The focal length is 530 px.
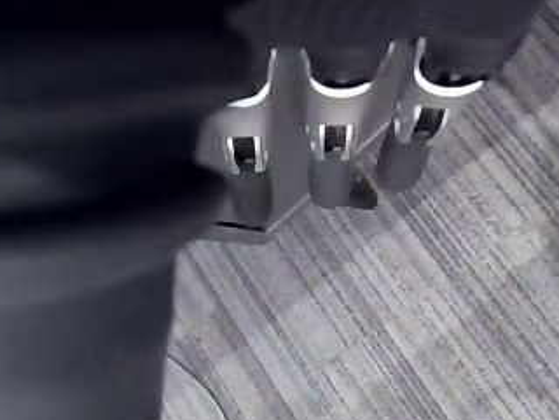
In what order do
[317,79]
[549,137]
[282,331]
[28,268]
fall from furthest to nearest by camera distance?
[282,331] > [549,137] > [317,79] > [28,268]

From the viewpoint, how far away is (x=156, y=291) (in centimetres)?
6.4

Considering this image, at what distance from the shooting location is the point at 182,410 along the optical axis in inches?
30.76

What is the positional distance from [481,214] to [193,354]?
1.485 ft

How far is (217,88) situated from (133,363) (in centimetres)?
3.3

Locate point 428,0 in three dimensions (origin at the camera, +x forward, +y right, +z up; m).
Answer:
(0.074, 0.019, 0.026)

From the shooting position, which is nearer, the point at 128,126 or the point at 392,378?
the point at 128,126

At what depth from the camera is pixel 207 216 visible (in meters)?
0.065

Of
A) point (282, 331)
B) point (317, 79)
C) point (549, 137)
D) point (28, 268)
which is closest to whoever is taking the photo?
point (28, 268)

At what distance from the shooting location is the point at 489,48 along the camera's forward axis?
100 millimetres

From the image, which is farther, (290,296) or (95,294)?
(290,296)

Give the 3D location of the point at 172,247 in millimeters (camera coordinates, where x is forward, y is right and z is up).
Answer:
(62, -13, -4)

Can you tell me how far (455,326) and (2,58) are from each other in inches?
24.84

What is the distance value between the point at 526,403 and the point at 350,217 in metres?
0.302

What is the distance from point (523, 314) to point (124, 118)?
0.614 meters

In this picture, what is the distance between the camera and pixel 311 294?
2.308 ft

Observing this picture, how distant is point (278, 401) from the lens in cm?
70.4

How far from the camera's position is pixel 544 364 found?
563 mm

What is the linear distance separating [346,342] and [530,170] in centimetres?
28.8

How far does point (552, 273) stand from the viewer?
57.6 centimetres

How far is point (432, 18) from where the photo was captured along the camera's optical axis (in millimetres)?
78

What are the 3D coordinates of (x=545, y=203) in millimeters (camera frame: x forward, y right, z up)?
(591, 287, 4)

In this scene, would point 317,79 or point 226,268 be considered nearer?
point 317,79
